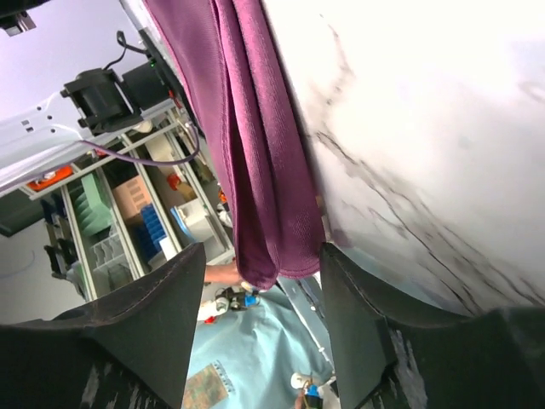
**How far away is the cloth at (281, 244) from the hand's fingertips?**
1.3cm

